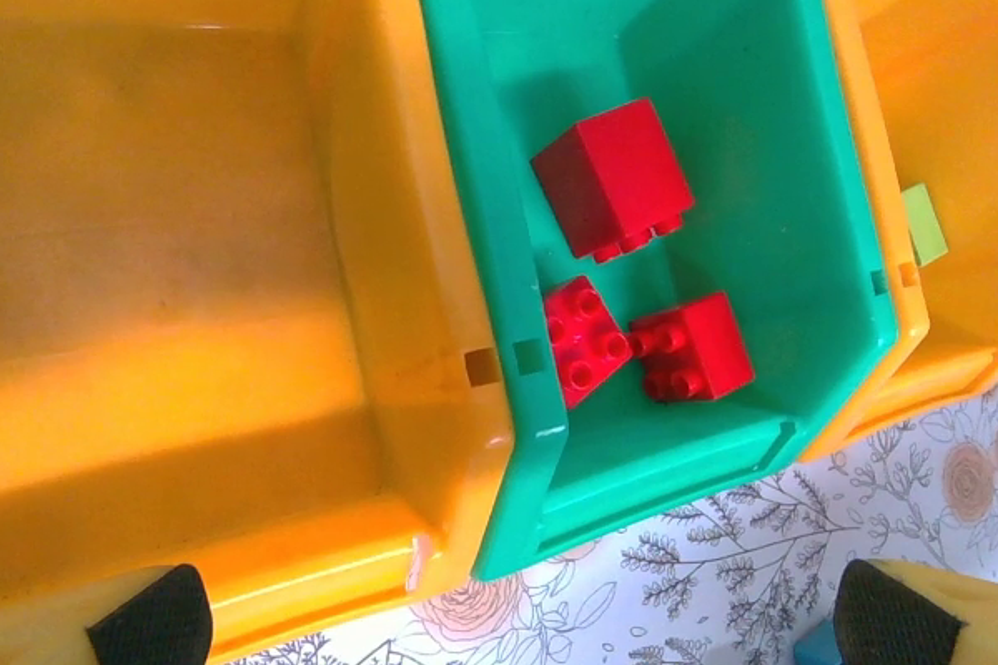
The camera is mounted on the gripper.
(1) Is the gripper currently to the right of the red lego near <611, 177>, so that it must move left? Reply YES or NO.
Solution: NO
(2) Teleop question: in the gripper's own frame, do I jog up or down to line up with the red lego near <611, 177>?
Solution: Up
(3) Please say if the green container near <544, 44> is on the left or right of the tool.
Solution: Right
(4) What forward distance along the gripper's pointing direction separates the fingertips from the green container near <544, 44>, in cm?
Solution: Approx. 18.8 centimetres
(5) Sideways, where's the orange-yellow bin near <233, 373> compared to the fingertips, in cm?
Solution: 7.9 centimetres left
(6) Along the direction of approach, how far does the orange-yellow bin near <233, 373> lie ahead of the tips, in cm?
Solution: Approx. 9.2 centimetres
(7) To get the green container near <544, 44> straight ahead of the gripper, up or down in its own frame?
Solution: Up
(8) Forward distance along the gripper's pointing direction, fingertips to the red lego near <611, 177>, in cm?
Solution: Approx. 13.6 centimetres
